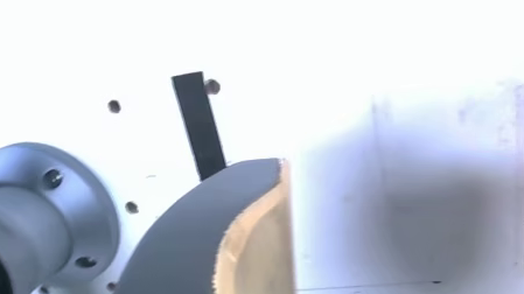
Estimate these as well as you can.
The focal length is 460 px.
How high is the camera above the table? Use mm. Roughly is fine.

257 mm.

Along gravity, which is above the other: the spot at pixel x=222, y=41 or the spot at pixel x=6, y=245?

The spot at pixel x=6, y=245.

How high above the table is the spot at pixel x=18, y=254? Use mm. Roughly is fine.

67 mm.

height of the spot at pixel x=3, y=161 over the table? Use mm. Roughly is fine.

16 mm.

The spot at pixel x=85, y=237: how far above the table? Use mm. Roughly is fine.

15 mm.

